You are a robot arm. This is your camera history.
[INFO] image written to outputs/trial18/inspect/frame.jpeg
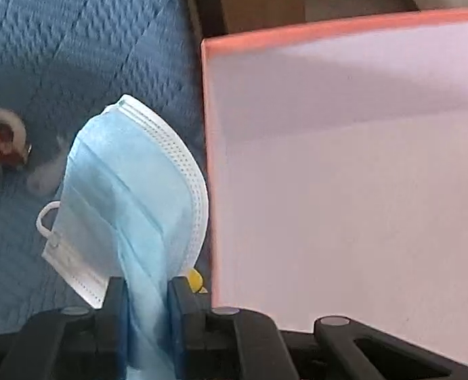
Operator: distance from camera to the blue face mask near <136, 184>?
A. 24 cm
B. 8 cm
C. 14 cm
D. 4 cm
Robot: C
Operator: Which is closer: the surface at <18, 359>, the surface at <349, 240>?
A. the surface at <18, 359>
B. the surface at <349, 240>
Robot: A
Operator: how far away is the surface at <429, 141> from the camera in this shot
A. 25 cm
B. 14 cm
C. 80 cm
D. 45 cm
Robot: D
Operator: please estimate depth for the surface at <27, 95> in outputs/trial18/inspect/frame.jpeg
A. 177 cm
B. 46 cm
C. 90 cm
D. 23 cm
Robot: B
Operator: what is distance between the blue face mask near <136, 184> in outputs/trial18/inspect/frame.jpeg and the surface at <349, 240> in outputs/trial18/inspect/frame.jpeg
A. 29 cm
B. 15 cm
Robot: A
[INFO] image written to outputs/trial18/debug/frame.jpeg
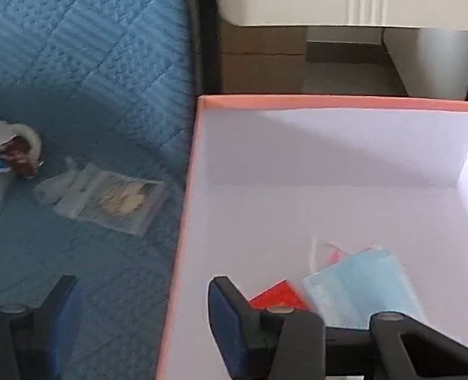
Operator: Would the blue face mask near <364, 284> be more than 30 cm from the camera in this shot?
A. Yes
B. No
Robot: A
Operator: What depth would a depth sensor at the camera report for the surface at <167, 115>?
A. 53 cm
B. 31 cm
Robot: A
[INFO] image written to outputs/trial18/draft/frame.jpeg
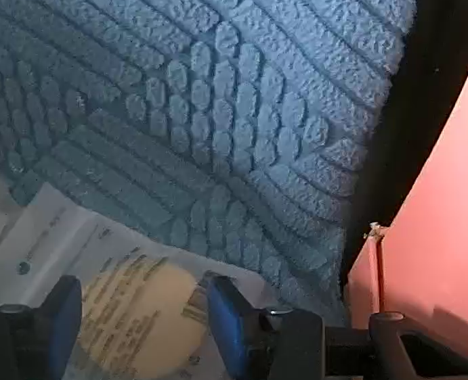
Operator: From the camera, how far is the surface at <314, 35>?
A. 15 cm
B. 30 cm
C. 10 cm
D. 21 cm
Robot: A
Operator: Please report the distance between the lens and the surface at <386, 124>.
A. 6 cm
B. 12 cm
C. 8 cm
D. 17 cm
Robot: D
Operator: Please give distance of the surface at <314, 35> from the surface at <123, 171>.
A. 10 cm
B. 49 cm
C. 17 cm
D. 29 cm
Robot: A
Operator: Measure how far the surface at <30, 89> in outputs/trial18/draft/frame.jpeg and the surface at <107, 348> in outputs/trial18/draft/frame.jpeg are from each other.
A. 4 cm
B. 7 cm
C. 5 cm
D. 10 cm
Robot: D
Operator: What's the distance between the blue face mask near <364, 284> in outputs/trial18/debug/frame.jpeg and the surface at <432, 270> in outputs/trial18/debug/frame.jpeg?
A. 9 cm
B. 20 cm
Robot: A
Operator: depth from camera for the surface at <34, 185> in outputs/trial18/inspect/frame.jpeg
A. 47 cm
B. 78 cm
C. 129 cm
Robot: A
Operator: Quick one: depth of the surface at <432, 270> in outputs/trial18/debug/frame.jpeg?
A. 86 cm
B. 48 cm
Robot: B
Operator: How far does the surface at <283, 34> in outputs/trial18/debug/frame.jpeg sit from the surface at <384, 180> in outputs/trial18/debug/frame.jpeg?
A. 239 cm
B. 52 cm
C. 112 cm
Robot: B
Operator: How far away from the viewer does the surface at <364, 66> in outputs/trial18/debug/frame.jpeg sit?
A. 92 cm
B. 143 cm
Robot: B
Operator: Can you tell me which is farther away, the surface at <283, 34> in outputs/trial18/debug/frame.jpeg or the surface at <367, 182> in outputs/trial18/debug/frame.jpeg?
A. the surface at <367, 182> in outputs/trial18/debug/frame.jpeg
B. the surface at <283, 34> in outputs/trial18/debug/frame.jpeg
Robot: B
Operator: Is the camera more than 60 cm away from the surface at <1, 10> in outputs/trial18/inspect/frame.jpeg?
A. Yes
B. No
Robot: B
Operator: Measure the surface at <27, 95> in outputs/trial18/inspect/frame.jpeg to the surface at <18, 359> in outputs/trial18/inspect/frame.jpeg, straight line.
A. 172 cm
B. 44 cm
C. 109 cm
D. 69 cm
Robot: B
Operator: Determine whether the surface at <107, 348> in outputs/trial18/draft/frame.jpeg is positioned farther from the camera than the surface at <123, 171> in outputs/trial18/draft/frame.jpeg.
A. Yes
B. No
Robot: B
